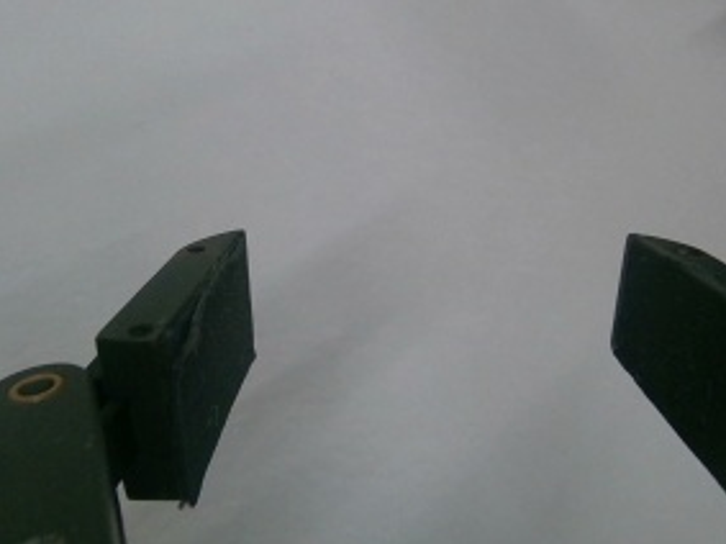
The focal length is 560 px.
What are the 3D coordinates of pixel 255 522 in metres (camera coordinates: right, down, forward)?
(-0.026, 0.061, 0.136)

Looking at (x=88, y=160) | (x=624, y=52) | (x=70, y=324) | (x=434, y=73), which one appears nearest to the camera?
(x=70, y=324)

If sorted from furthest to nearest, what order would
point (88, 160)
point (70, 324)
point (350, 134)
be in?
point (350, 134) > point (88, 160) > point (70, 324)

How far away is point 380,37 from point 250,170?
0.086 m

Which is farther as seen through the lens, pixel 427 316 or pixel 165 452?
pixel 427 316

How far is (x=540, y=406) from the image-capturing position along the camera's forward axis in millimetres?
169

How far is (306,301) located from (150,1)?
124 mm

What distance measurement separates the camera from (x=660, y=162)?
9.19 inches

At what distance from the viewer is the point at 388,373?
0.161 m

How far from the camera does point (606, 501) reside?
16.2 cm

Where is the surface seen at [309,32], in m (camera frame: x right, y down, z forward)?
(-0.020, -0.091, 0.211)

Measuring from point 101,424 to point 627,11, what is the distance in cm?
31.0

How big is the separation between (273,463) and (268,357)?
1.09 inches

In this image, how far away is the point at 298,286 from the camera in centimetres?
16.5

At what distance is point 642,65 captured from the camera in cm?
26.1

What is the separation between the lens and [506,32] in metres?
0.243

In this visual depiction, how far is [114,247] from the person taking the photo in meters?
0.156

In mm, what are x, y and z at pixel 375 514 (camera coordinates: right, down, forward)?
(3, 62, 144)

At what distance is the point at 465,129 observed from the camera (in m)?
0.211

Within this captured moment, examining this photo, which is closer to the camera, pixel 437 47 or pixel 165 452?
pixel 165 452

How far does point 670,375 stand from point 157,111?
0.161 meters

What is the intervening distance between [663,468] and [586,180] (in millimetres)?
107

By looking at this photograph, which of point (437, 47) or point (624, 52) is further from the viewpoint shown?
point (624, 52)
